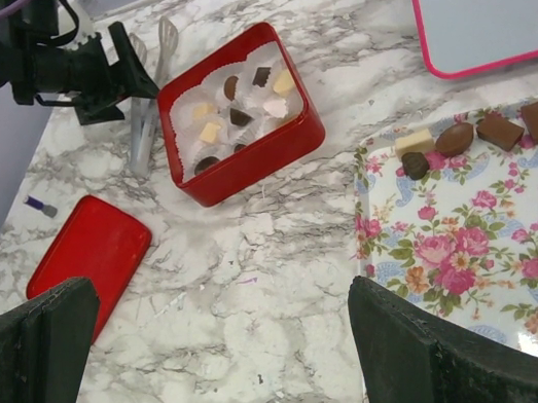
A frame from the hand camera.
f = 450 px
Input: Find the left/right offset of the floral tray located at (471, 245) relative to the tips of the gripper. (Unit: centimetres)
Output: 21.3 right
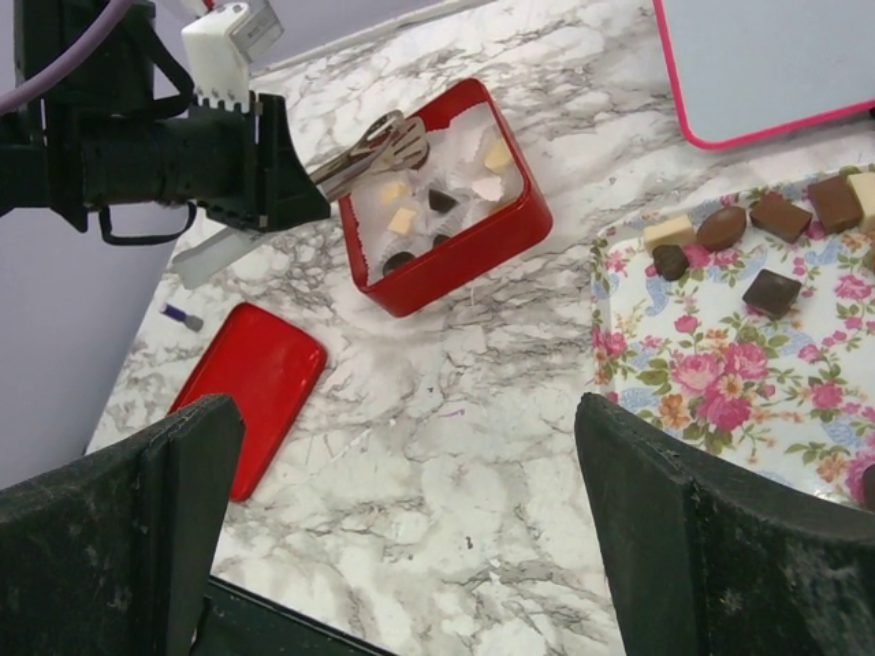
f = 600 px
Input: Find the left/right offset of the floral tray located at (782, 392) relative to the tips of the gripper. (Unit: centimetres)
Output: 23.5 right
